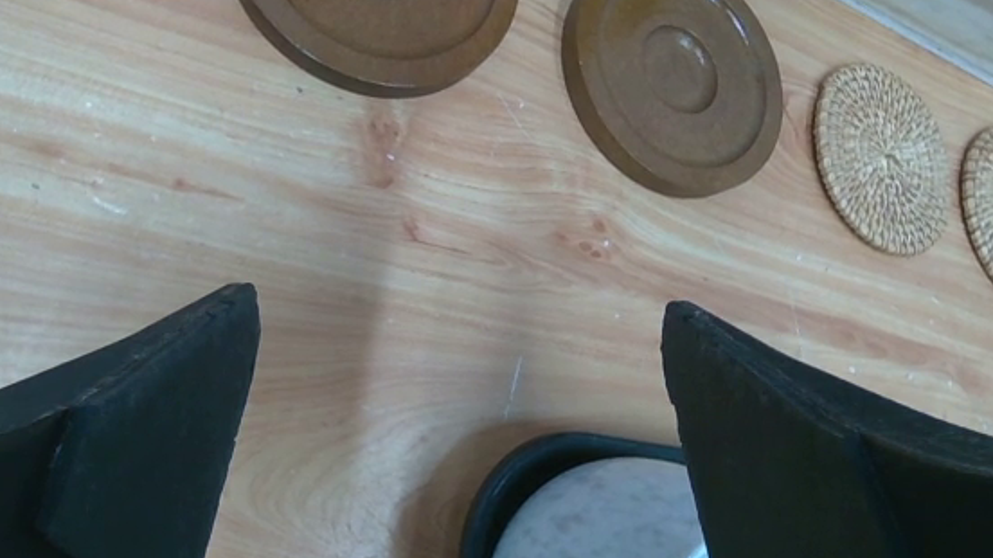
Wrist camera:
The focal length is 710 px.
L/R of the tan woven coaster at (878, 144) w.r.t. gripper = Right.
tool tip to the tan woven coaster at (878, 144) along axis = 17.6 centimeters.
